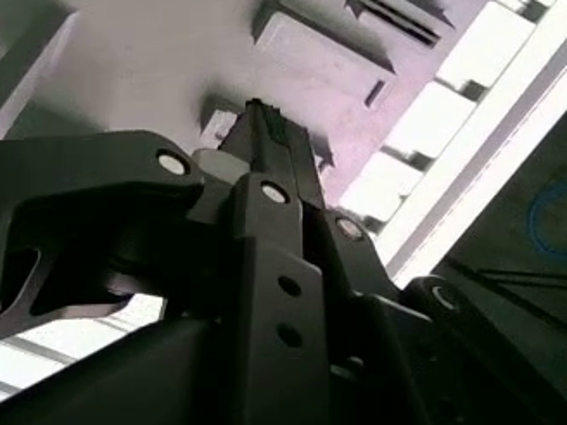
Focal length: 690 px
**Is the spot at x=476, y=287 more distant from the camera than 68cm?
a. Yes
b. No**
a. Yes

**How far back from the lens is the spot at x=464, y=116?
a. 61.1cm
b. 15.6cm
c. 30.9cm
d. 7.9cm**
c. 30.9cm

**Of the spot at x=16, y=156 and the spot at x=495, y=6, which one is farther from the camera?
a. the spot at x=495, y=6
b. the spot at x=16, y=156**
a. the spot at x=495, y=6

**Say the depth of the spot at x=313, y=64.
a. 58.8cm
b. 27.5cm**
b. 27.5cm

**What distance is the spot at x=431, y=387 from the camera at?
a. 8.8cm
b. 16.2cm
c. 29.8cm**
a. 8.8cm

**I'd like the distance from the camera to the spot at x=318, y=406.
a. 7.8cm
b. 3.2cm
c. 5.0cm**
a. 7.8cm

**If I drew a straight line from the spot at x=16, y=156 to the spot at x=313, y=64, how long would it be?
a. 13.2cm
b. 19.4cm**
b. 19.4cm

